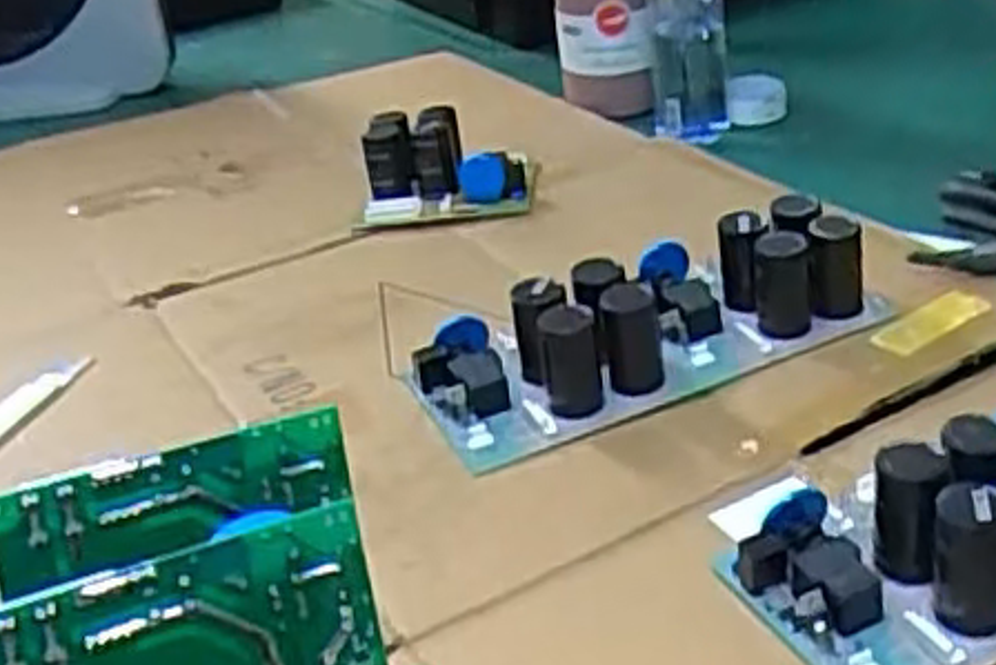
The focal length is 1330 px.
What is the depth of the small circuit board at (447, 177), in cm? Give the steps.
Endpoints: (367, 185), (537, 167)
Real size ≈ 12.3 cm
Size in pixels = sqrt((537 - 367)^2 + (185 - 167)^2) = 171 px
Distance from the camera = focal length * real size / size in pixels = 1330 * 12.3 / 171 = 95.7 cm
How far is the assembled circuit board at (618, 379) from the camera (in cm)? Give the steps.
Endpoints: (390, 367), (864, 261)
Real size ≈ 26.7 cm
Size in pixels = sqrt((864 - 390)^2 + (367 - 261)^2) = 486 px
Distance from the camera = focal length * real size / size in pixels = 1330 * 26.7 / 486 = 73.1 cm
